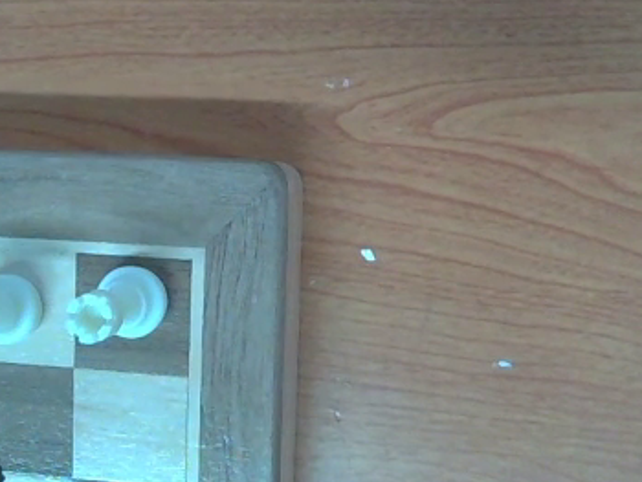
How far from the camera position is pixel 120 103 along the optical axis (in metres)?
0.206

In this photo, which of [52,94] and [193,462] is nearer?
[193,462]

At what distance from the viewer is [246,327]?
0.181 m

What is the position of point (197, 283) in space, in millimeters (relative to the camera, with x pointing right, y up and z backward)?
(-31, -10, -181)

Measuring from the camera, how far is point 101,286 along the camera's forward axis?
0.598 ft

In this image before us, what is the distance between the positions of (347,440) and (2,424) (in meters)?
0.093

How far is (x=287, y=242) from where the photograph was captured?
18.0 cm

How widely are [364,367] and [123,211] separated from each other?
0.256 feet

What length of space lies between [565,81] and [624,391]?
0.280 ft

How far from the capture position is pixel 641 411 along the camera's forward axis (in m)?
0.193

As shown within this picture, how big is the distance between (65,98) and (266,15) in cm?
6.3

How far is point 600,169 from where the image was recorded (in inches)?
7.44

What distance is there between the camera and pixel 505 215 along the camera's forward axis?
7.62 inches

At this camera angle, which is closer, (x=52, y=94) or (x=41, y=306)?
(x=41, y=306)

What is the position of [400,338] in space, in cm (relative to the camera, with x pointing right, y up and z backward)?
(2.2, -2.7, -20.1)

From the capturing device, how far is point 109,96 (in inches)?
8.12

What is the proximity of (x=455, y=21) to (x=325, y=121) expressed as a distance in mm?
44

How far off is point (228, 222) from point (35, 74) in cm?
8.0

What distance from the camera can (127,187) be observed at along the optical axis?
18.2 cm

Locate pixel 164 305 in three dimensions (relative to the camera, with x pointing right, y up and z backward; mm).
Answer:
(-39, -16, -180)
